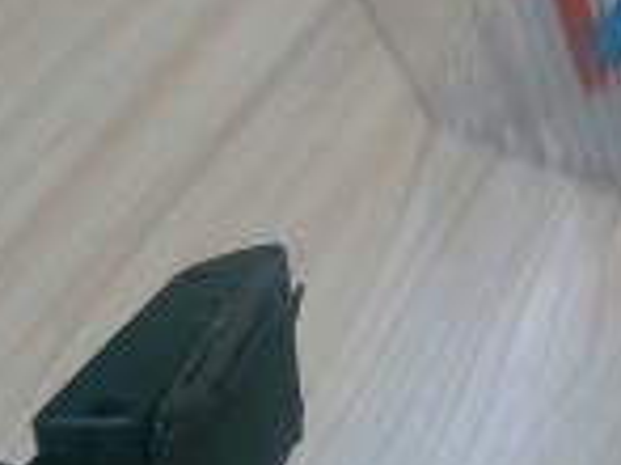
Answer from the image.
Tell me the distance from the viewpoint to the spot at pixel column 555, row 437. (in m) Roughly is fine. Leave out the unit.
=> 0.19
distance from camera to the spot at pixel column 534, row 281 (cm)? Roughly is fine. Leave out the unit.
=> 21
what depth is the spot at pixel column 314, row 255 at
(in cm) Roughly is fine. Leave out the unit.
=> 25
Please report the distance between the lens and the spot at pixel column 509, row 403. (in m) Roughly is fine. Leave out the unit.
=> 0.20
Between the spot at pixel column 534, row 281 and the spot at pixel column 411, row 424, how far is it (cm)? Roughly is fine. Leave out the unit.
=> 4
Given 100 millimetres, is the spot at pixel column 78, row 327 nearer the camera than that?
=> Nope.
